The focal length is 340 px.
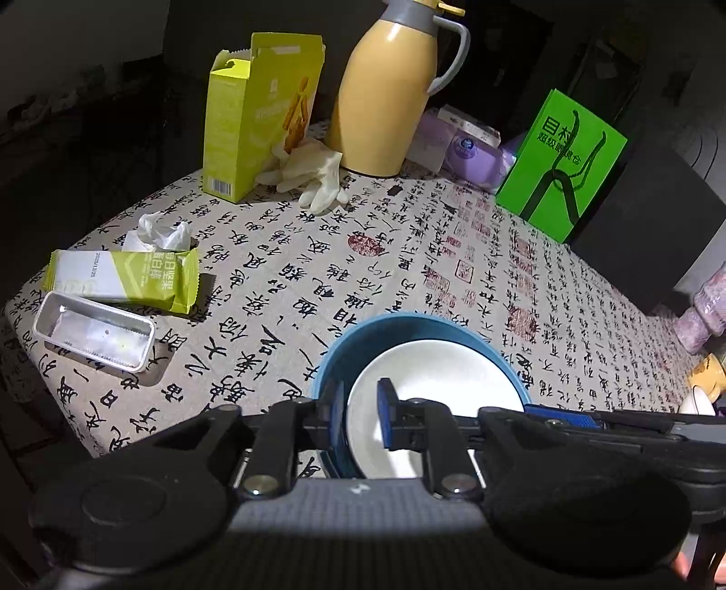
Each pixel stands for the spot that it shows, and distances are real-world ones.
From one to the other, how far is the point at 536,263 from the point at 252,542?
57.4 cm

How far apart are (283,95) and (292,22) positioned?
2.692m

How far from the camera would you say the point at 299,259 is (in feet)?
1.126

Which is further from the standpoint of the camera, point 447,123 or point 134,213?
point 447,123

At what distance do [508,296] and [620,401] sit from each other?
0.229 metres

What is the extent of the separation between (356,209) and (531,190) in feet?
1.283

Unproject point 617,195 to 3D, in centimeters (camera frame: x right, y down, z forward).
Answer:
(51.3, -21.3, 51.3)

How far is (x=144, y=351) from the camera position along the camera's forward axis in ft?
0.709

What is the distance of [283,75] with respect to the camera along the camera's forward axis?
32.7 centimetres

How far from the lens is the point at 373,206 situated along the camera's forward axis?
46.0 centimetres

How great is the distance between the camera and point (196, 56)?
1.962 m

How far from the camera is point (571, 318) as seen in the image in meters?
0.440

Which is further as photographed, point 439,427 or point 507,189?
point 507,189

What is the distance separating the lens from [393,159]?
52.0 centimetres

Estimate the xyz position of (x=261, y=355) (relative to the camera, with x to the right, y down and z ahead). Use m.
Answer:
(-0.079, 0.042, 0.257)

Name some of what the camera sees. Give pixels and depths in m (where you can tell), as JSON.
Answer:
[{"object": "yellow thermos", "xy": [390, 91], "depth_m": 0.424}, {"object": "crumpled tissue", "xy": [159, 232], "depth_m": 0.276}, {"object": "clear plastic tray", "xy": [95, 331]}, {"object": "blue bowl", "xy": [409, 322], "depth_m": 0.229}, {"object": "white bowl", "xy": [436, 377], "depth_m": 0.203}, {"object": "snack wrapper", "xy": [123, 282], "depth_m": 0.227}]

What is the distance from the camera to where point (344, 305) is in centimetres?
31.9

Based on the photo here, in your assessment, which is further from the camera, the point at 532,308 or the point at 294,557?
the point at 532,308
